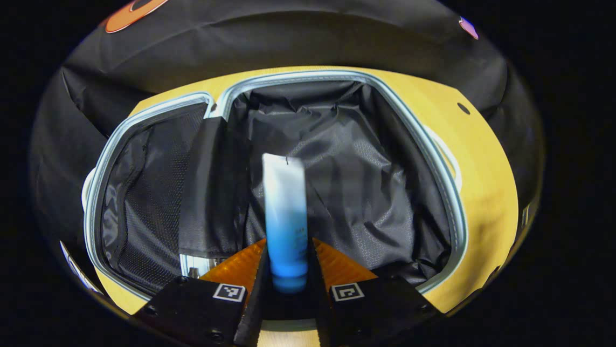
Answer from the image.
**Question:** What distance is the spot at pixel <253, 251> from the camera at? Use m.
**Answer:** 0.115 m

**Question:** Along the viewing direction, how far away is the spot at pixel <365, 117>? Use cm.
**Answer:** 25.4 cm

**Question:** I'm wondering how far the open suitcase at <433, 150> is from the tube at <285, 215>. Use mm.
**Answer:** 171 mm

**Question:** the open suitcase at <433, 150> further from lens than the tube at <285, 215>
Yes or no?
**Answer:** yes

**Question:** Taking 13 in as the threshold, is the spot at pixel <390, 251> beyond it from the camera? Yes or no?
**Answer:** no

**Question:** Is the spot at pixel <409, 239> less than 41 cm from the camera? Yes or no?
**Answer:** yes

